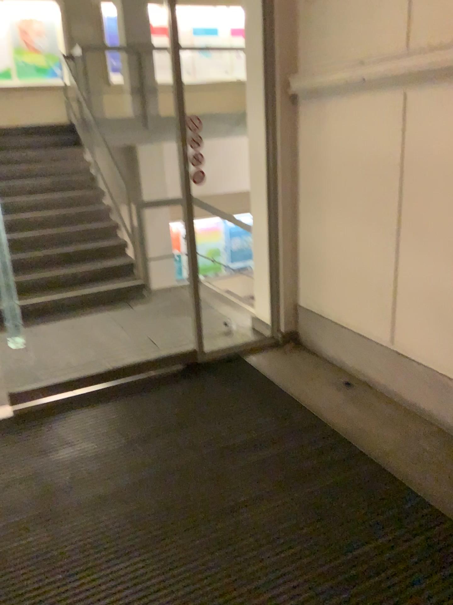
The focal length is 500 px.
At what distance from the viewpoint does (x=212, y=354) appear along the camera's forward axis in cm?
369

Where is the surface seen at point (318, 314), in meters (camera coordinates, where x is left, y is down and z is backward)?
(-0.65, 0.13, -3.53)

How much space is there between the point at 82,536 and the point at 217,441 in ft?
2.73

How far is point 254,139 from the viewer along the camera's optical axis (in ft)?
11.3

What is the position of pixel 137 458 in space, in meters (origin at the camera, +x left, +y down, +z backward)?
(0.45, 0.83, -2.57)

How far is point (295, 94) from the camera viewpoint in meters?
3.27

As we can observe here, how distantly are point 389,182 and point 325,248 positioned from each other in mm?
734

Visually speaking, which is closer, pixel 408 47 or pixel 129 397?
pixel 408 47

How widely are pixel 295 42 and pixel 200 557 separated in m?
2.93

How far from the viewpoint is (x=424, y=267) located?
2555 millimetres

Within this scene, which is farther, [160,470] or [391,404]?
[391,404]

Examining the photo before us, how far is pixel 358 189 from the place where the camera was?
9.50 ft

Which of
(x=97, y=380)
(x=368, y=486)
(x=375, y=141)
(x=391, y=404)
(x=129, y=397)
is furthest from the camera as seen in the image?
(x=97, y=380)

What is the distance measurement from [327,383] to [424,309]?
0.86m

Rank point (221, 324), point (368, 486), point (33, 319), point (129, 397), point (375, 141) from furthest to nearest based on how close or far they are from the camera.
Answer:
point (33, 319) > point (221, 324) > point (129, 397) > point (375, 141) > point (368, 486)

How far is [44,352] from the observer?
12.6 ft

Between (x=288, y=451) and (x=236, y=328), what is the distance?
1662 mm

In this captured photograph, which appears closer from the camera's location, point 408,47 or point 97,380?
point 408,47

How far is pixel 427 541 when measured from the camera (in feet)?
6.33

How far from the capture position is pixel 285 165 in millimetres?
3416

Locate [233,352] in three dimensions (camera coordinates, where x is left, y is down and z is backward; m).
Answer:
(-0.06, 0.42, -3.74)

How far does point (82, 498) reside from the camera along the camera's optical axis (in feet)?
7.56

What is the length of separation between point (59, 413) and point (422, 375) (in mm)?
2120
